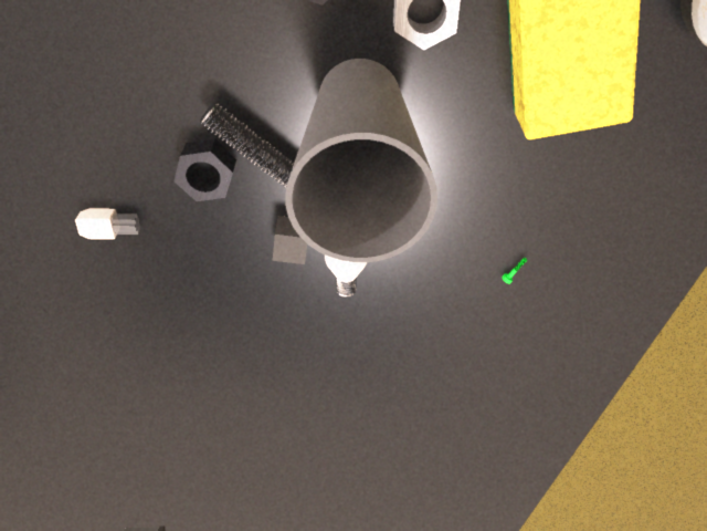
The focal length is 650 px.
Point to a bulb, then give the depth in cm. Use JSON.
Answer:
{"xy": [345, 274], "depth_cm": 42.4}

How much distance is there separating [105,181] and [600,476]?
1777 mm

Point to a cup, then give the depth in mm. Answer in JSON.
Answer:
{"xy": [360, 177], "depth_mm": 355}

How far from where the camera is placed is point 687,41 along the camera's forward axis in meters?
0.358

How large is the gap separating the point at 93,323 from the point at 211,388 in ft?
0.353

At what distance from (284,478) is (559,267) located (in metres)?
0.327

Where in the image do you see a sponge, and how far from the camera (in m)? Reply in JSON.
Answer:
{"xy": [572, 63], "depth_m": 0.326}

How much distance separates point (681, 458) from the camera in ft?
5.833

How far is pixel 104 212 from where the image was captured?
1.375 feet

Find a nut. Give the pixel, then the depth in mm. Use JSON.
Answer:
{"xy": [426, 30], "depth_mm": 343}

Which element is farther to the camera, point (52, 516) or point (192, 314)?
point (52, 516)

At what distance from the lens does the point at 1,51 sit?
36.1cm

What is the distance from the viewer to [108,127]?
0.390 m

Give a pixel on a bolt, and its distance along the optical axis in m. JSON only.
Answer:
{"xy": [248, 143], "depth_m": 0.377}

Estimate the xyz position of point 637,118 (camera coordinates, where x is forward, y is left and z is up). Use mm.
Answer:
(386, -170, 87)

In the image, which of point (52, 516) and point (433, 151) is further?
point (52, 516)

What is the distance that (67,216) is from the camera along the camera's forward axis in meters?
0.428

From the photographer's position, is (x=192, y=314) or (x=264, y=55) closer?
(x=264, y=55)

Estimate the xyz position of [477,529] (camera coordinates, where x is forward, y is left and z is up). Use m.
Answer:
(0.660, -0.127, -0.269)

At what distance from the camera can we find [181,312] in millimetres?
480

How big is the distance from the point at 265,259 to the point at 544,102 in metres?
0.212

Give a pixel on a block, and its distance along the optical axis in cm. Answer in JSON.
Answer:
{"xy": [288, 243], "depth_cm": 41.6}

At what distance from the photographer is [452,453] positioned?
58.3 cm
